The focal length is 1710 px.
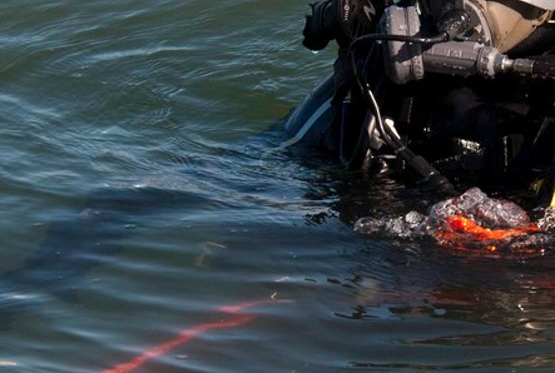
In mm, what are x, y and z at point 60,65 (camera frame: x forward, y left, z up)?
(6213, 775, 435)

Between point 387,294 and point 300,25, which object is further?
point 300,25

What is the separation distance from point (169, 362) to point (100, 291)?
46 cm

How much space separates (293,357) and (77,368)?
475 mm

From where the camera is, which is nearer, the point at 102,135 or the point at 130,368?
the point at 130,368

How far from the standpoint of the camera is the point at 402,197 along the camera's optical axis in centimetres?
450

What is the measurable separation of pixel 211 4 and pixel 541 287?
301 centimetres

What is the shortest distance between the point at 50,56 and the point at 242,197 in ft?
5.79

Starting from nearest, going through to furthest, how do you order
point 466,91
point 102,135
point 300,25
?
1. point 466,91
2. point 102,135
3. point 300,25

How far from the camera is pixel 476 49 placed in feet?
13.4

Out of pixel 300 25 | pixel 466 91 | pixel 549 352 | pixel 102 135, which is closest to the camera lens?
pixel 549 352

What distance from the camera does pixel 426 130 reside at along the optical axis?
14.8 ft

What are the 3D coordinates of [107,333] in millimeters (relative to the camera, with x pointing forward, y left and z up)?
(4011, 391, -339)

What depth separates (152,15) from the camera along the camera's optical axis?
6.73 m

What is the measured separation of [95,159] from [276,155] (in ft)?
2.05

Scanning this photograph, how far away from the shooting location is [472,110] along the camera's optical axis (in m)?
4.45

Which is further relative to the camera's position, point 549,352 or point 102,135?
point 102,135

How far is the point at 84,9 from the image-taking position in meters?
6.80

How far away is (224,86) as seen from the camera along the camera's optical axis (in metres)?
6.08

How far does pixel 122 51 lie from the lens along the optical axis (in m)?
6.37

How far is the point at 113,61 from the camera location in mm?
6263

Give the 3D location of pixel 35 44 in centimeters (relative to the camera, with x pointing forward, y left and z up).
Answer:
(640, 89, 53)

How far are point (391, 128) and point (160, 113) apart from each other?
4.91ft
